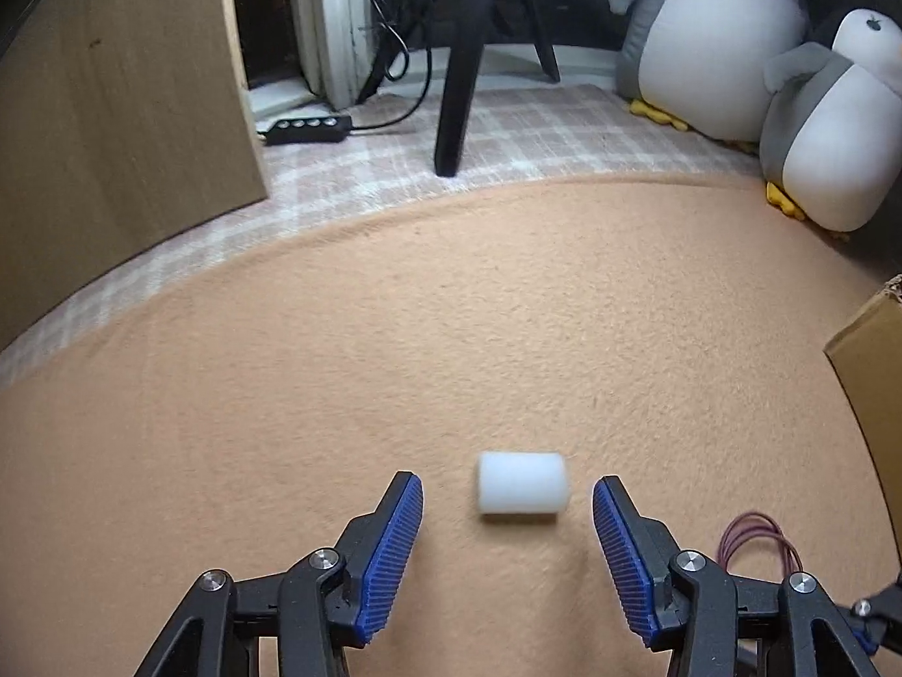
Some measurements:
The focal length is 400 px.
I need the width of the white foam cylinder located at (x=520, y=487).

0.9 inches

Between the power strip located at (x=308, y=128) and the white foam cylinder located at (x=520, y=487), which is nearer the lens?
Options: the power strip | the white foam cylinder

the white foam cylinder

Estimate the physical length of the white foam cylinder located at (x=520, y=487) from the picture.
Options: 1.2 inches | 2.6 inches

1.2 inches

